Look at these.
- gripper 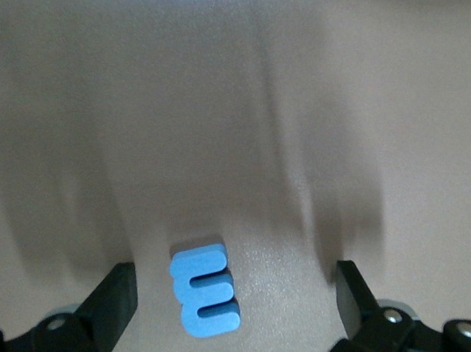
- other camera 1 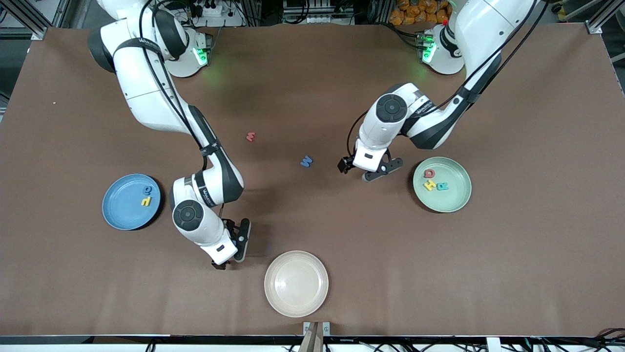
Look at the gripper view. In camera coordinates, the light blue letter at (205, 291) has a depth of 140 millimeters.
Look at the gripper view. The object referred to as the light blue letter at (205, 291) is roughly 38 millimeters long.
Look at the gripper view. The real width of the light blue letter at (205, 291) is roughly 24 millimeters.
